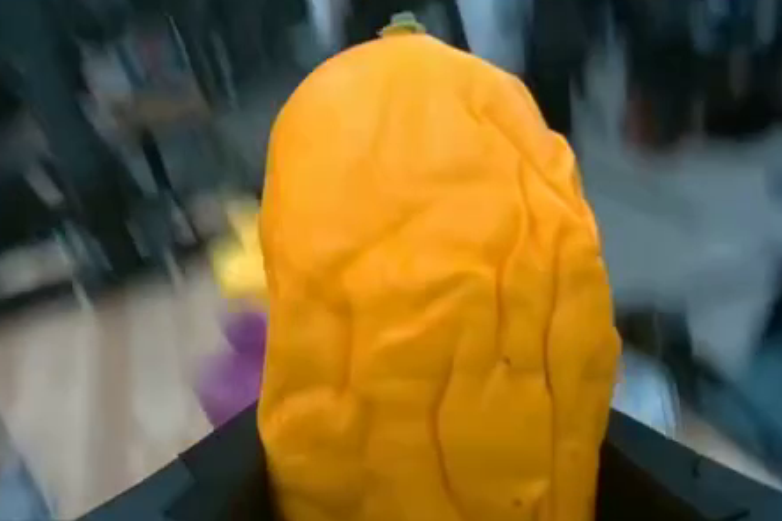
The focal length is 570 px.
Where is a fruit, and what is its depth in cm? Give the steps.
Location: (431, 324)
Edge pixels: (267, 354), (612, 299)
Size in the image = sqrt((612 - 267)^2 + (354 - 299)^2) = 349 px
Physical size: about 4.6 cm
Distance from the camera = focal length * physical size / size in the image = 570 * 4.6 / 349 = 7.5 cm
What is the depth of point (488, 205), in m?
0.071
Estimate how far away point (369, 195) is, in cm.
7.3
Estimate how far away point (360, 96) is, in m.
0.077
